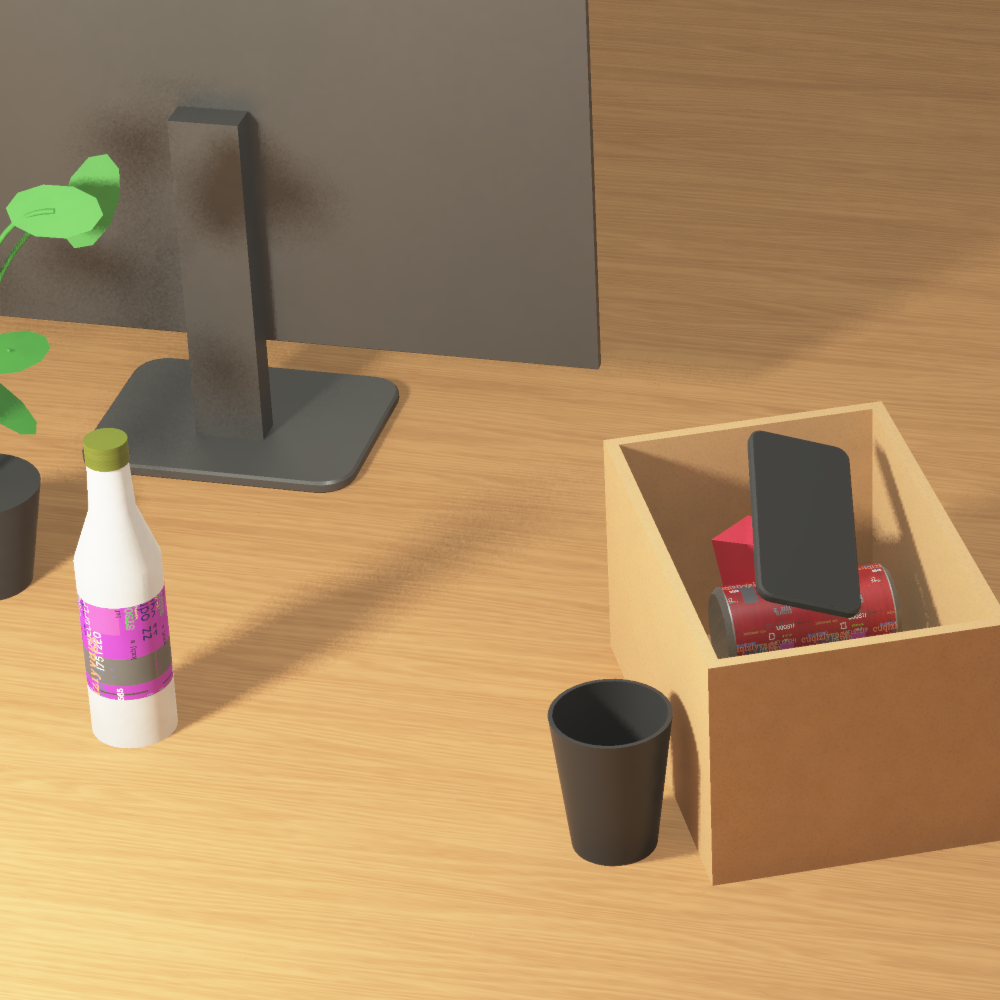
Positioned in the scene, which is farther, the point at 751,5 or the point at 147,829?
the point at 751,5

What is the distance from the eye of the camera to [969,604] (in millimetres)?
2781

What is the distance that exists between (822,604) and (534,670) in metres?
0.27

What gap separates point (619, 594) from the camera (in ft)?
9.74

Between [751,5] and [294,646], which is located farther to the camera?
[751,5]

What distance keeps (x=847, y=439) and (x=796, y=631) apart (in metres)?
0.17

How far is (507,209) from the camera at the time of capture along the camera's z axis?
315.5 cm

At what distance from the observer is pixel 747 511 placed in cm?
298.8

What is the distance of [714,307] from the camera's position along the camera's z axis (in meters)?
3.46

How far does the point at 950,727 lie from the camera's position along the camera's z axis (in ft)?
9.03

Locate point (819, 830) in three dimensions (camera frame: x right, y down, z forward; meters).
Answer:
(0.209, 0.216, 2.773)

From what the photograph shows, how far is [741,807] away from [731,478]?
1.008ft

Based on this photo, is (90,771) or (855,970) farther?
(90,771)

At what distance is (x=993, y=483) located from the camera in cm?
320.2

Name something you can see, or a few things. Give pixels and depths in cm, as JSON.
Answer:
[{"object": "phone", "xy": [803, 524], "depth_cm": 286.6}, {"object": "cup", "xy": [612, 766], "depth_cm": 274.8}]

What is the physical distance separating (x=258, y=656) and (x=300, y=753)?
13.0 centimetres

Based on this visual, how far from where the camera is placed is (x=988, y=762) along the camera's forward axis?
2773 mm

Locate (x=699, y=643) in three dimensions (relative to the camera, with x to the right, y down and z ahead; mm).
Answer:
(128, 92, 2717)
